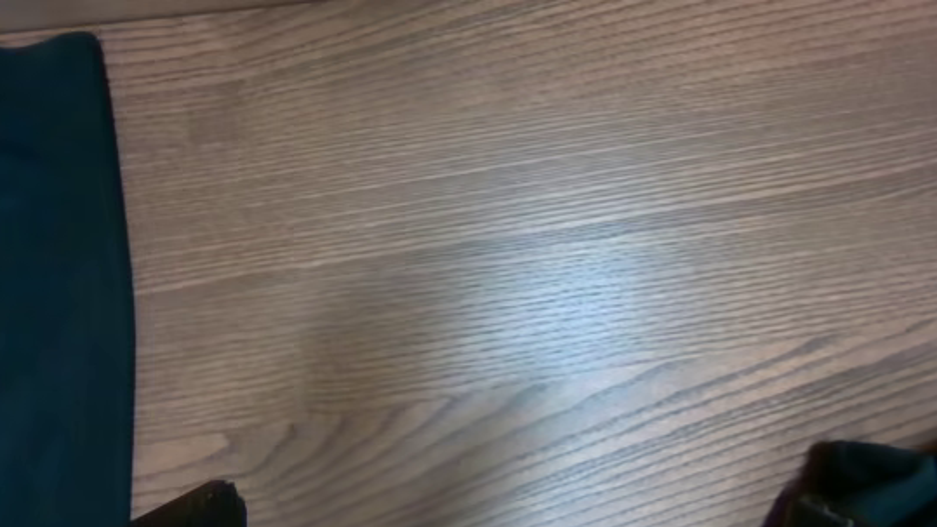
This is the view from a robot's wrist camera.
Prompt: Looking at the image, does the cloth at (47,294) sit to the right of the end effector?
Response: no

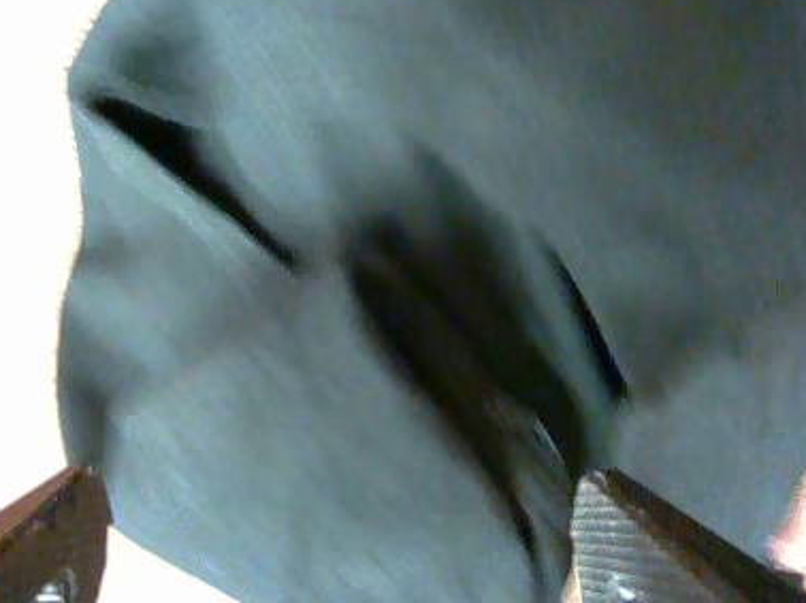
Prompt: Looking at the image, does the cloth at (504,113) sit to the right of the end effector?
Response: yes

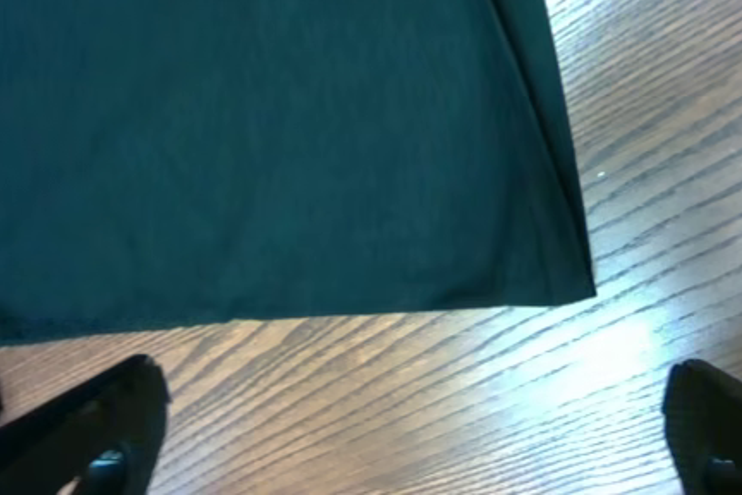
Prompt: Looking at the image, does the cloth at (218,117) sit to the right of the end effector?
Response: no

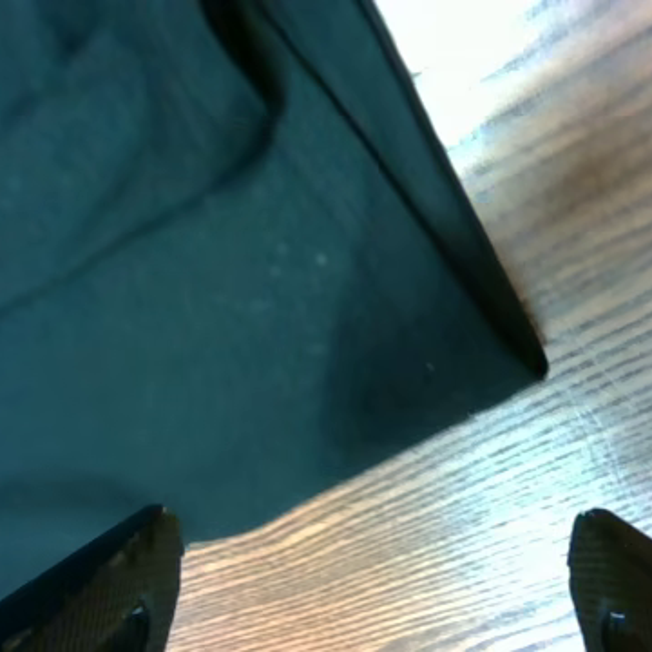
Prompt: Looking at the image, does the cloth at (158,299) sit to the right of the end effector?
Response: no

